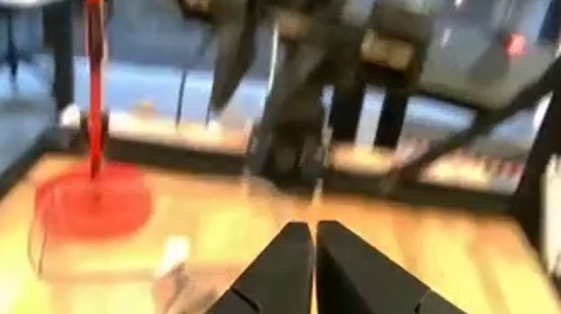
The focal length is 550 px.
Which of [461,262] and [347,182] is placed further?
[347,182]

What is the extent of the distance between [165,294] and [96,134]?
192 millimetres

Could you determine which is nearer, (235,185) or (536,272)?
(536,272)

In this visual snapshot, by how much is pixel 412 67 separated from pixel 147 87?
300.7cm

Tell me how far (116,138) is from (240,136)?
0.670ft

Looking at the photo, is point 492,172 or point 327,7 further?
point 492,172

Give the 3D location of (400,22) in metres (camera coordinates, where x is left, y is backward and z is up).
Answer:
(-0.075, -0.347, 0.084)

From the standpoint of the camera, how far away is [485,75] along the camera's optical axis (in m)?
1.234

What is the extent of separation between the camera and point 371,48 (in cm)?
36.0

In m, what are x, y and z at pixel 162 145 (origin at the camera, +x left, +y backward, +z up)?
(0.187, -0.861, 0.019)

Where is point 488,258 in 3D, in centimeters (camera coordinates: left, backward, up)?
(-27.6, -74.3, -13.6)

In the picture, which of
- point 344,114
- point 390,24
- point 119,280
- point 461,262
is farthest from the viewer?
point 344,114

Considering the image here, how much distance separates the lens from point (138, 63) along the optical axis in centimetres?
355.8

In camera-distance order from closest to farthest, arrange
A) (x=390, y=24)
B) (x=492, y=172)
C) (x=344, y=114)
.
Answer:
(x=390, y=24) → (x=492, y=172) → (x=344, y=114)

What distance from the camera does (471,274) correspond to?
0.706 m

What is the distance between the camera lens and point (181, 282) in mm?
591

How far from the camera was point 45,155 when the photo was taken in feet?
2.655

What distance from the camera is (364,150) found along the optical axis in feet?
3.189

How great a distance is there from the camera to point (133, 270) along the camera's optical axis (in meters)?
0.617

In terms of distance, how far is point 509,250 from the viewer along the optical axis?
0.767 metres

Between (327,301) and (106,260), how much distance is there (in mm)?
581

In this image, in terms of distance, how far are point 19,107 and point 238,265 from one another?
250.6cm

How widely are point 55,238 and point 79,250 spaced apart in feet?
0.122
